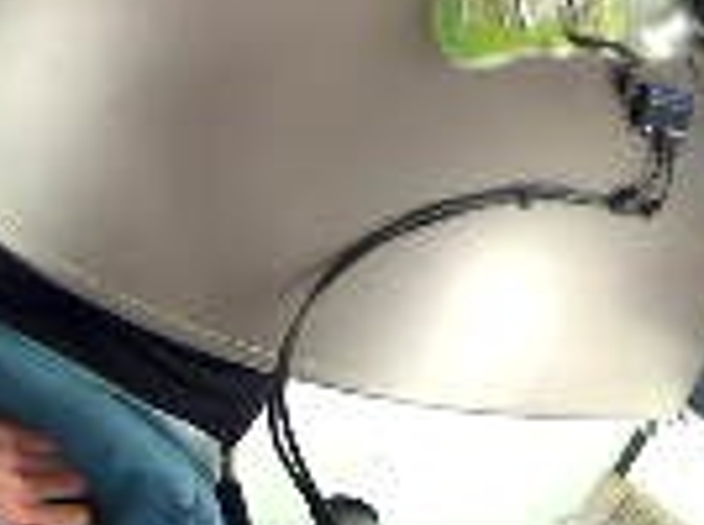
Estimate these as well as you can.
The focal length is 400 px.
Range to the spot at 559,81?
=> 27.0 cm.
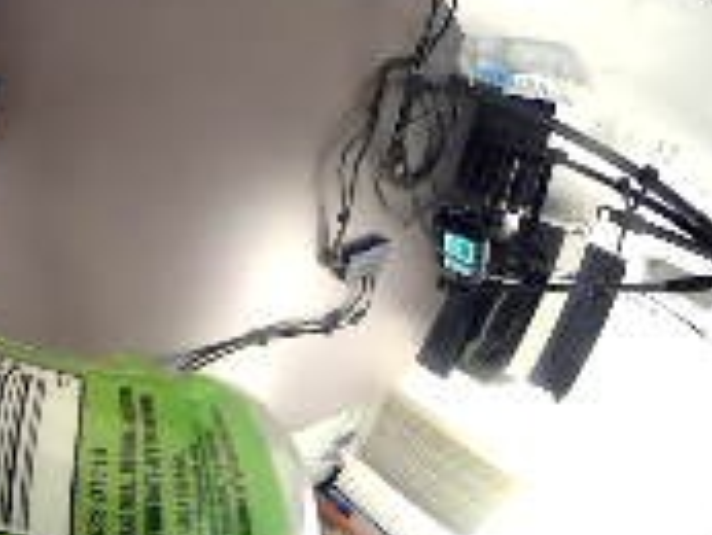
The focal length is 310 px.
Range to the spot at 30,240?
=> 14.4 cm.
